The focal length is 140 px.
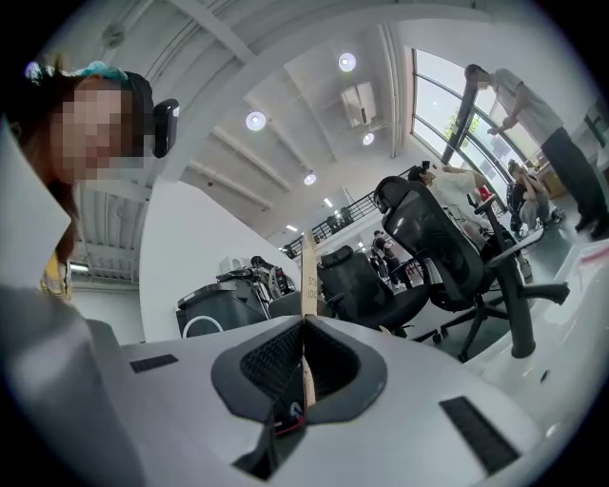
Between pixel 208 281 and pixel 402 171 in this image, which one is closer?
pixel 208 281

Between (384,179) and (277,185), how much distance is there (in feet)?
19.681

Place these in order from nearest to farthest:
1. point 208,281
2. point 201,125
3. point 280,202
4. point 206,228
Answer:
point 201,125 → point 208,281 → point 206,228 → point 280,202

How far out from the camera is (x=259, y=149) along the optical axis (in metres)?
4.465

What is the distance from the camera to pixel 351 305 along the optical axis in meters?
1.009

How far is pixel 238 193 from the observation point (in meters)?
5.445

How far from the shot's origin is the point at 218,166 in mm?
4301

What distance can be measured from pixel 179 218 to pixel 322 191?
17.227ft

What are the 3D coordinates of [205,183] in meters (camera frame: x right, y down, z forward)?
(-3.668, -2.223, 4.404)

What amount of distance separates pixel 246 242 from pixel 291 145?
384.3 cm

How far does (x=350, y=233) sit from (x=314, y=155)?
11.142 feet

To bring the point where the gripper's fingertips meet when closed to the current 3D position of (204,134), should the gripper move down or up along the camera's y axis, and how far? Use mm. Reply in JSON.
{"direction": "up", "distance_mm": 1046}

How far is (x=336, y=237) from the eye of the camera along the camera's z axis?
5388mm

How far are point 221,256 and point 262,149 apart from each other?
4.179 m

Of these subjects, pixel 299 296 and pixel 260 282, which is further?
pixel 260 282

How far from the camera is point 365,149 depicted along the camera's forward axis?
17.290 feet

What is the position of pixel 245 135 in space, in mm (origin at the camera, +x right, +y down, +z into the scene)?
(-1959, -3566, 3877)

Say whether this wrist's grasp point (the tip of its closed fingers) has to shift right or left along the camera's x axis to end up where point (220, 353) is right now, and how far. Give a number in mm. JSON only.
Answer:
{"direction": "left", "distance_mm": 31}

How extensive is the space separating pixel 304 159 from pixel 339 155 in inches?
58.50

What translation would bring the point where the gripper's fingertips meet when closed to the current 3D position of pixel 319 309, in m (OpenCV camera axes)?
(0.091, 0.355, 0.738)

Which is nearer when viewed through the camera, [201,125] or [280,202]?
[201,125]

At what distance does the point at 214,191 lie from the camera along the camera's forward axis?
4.883 meters

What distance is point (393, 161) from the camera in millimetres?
4994

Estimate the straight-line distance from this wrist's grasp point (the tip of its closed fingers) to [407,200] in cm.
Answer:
80.4

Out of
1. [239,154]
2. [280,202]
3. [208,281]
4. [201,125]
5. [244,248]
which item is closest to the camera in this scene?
[201,125]

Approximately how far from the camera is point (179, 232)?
1824mm

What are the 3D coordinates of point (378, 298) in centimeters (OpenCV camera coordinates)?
(58.8, 44.1, 105.6)
